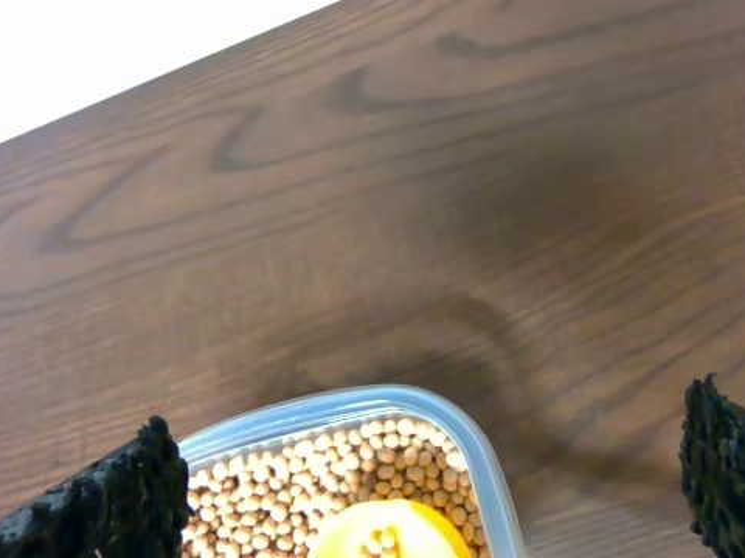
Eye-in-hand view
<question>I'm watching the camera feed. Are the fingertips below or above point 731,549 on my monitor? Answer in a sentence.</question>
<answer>In the image, the fingertips are above point 731,549.</answer>
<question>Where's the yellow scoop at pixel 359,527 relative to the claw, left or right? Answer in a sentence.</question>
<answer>Horizontally, the yellow scoop at pixel 359,527 is offset from the gripper to the left.</answer>
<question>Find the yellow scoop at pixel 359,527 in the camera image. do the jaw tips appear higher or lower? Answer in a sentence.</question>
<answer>The jaw tips are higher in the camera image.</answer>
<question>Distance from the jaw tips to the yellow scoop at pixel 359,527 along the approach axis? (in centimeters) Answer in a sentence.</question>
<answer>In the gripper's forward direction, the gap from the tips to the yellow scoop at pixel 359,527 measures 5.6 cm.</answer>
